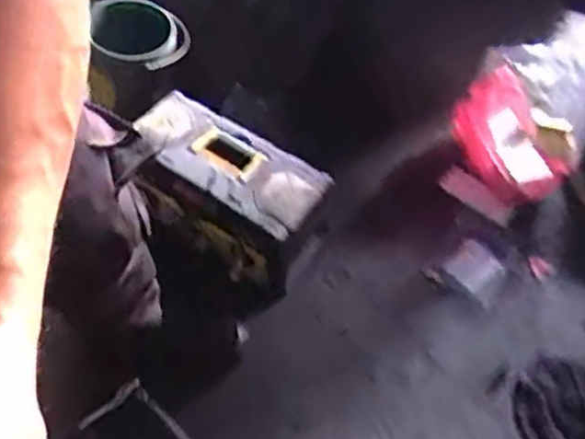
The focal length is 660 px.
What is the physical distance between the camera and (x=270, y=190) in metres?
1.07

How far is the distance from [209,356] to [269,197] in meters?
0.27

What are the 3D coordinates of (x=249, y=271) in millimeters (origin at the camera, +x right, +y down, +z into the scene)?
(-71, 82, 1074)

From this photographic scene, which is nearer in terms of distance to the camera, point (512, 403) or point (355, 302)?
point (512, 403)

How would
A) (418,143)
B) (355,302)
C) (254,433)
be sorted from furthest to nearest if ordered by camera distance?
(418,143) > (355,302) > (254,433)

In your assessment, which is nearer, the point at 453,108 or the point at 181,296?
the point at 181,296

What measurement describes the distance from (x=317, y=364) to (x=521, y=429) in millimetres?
316

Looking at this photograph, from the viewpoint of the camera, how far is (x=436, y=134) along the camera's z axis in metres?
1.34

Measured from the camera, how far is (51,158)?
33.8 centimetres

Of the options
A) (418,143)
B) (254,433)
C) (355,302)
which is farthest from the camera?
(418,143)

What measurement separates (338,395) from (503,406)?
25.1 centimetres

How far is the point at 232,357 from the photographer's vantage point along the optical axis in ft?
3.50

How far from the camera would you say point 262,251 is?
1058 millimetres

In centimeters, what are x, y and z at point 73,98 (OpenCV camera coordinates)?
(-12.1, -6.7, 34.6)

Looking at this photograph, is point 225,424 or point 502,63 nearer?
point 225,424

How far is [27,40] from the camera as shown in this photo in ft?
1.02

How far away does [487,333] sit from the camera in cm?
113.3

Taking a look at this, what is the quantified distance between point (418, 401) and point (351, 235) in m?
0.32

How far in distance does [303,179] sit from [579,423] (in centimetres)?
55.2

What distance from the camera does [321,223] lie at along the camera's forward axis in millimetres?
1264

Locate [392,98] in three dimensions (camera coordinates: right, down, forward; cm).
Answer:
(20.7, -25.5, 138.8)

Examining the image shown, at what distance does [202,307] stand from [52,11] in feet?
2.65

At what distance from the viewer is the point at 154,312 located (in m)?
1.03
